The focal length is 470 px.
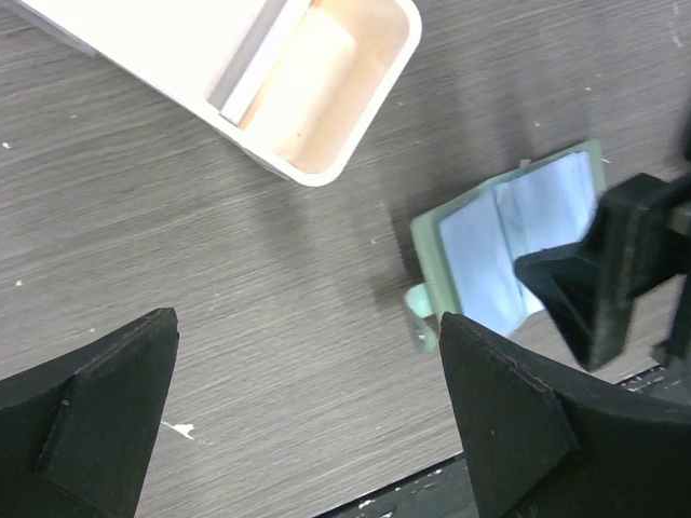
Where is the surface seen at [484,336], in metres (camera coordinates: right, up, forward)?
(0.034, -0.019, 0.117)

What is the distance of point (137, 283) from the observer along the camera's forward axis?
26.0 centimetres

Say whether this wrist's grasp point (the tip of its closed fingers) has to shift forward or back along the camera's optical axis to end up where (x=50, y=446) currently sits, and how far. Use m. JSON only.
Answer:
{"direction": "back", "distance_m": 0.075}

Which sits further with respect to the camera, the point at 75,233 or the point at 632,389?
the point at 632,389

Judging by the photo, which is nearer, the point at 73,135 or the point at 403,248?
the point at 73,135

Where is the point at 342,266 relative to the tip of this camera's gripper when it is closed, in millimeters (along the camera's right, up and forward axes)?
(11, 14, 147)

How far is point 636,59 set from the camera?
1.089 feet

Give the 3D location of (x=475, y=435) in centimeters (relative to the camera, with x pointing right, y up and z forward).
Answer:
(3.2, -4.4, 11.8)

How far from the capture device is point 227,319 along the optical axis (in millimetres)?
279

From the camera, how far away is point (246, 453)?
29.9cm

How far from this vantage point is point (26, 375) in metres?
0.087

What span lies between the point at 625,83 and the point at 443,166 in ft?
0.485

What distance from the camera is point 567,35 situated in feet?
1.027

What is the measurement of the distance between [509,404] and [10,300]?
0.853ft

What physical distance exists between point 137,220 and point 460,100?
0.209m

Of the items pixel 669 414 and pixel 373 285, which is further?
pixel 373 285

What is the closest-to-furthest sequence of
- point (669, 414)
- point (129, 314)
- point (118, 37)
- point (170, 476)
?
point (669, 414)
point (118, 37)
point (129, 314)
point (170, 476)

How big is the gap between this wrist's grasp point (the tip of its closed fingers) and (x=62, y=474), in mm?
82

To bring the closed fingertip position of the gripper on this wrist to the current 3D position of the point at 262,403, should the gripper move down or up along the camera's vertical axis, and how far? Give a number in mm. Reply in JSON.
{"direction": "down", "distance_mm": 74}

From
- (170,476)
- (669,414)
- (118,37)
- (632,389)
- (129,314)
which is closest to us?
(669,414)

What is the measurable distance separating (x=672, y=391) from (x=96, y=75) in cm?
48.1

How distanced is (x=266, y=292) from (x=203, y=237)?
0.165 feet

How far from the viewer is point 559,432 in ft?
0.259

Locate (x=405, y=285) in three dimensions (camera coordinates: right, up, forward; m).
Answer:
(0.039, -0.017, 0.311)

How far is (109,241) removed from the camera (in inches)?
9.90

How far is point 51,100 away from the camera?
0.231 metres

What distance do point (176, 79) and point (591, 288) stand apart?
0.237 m
